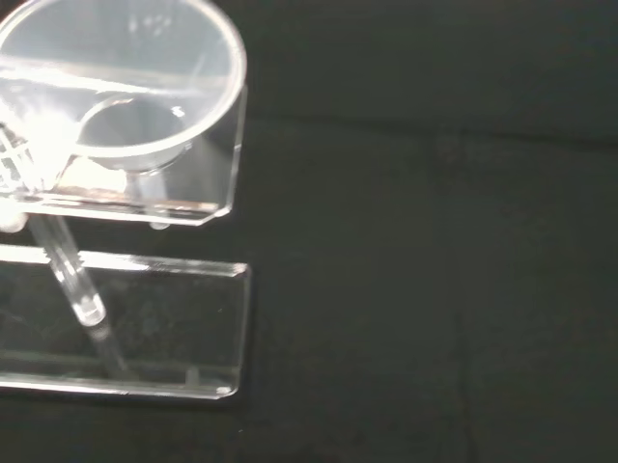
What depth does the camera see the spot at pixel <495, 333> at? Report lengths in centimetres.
It's 42.3 centimetres away.
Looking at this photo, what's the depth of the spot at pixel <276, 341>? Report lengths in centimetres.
Roughly 40.2 centimetres from the viewpoint.
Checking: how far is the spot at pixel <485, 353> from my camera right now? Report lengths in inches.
About 16.3 inches from the camera.
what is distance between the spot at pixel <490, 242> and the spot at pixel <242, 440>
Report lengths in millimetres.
Looks like 243 millimetres.
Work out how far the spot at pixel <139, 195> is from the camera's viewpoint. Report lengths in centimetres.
About 23.5 centimetres.
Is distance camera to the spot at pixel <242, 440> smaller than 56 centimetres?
yes
